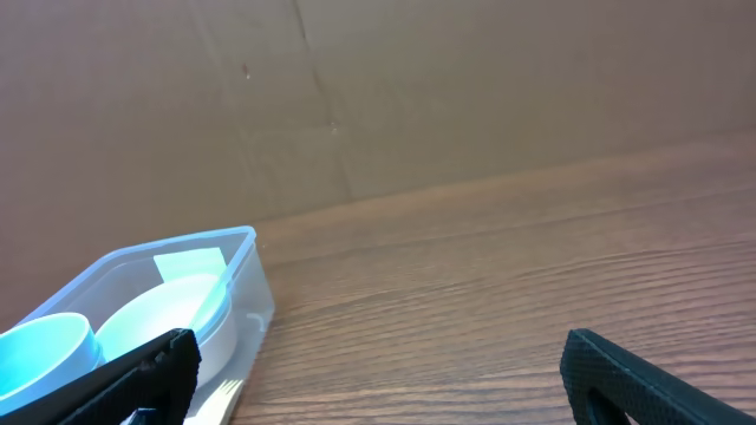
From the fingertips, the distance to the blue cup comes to 11.5 inches.
